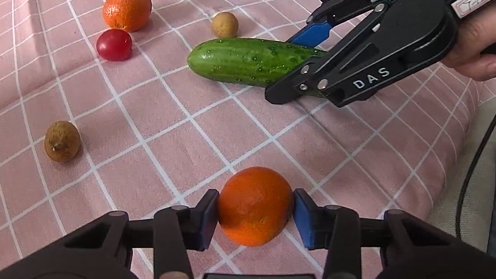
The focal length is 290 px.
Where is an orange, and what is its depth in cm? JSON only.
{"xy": [256, 199], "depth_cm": 13.6}
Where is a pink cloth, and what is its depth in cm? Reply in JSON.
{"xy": [164, 133], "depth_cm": 19.1}
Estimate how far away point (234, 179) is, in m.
0.148
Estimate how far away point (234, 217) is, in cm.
13.5
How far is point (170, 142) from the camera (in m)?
0.188
